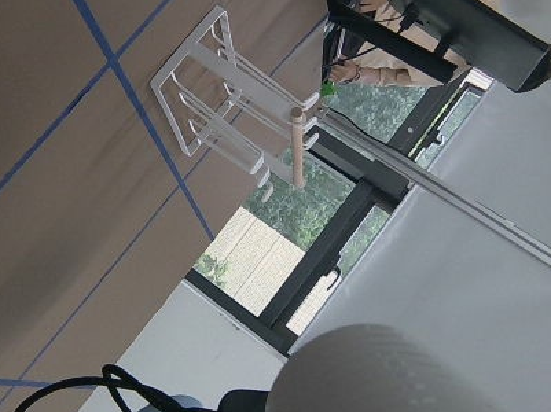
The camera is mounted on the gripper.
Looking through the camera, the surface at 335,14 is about one hundred twenty-five centimetres away.
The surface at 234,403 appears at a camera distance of thirty-six centimetres.
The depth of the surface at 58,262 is eighty-two centimetres.
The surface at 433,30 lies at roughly one hundred twenty-seven centimetres from the camera.
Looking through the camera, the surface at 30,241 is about seventy-two centimetres away.
